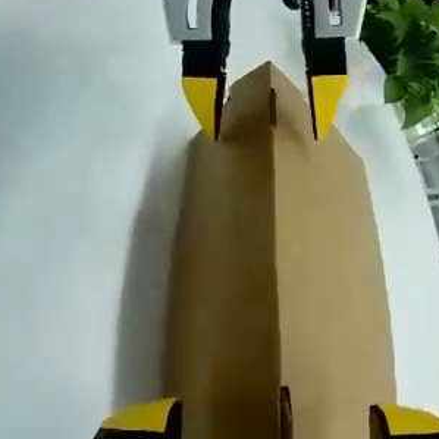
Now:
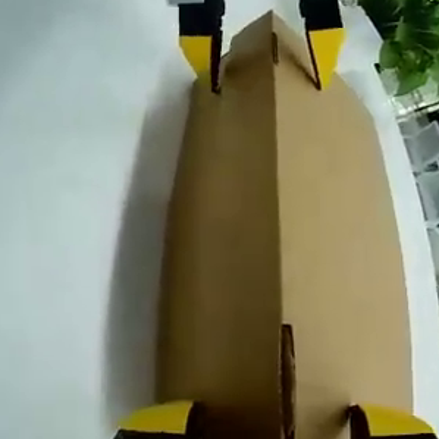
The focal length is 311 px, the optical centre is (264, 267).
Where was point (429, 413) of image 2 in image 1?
out of view
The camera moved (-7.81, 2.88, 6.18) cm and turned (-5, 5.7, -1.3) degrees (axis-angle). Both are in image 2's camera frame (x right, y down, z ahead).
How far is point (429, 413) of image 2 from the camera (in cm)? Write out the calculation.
Match in image 1: out of view, so can't triangulate
Estimated depth ≈ 52.3 cm
